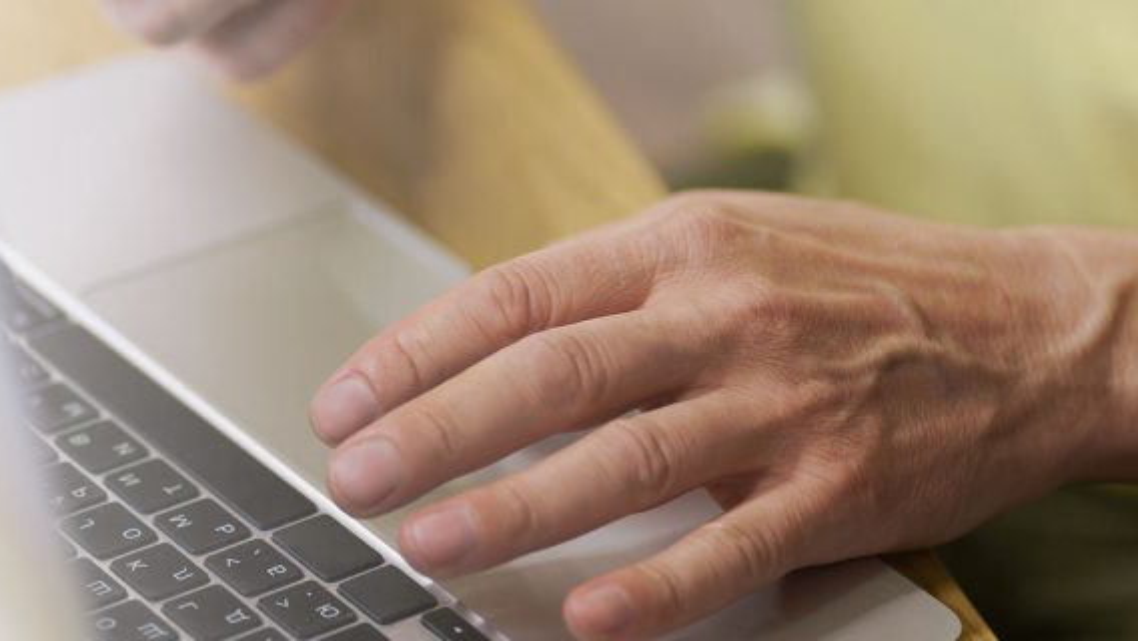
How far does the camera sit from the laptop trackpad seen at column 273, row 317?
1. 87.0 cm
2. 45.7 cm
1. 87.0 cm

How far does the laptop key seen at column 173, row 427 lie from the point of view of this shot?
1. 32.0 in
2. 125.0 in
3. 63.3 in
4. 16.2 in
1. 32.0 in

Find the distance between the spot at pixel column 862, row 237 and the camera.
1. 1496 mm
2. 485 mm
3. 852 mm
3. 852 mm

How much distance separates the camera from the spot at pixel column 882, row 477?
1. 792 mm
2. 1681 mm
1. 792 mm

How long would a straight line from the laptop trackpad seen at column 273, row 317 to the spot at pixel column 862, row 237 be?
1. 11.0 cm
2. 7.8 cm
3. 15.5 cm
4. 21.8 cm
3. 15.5 cm

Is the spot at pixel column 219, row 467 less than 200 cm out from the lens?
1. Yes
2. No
1. Yes

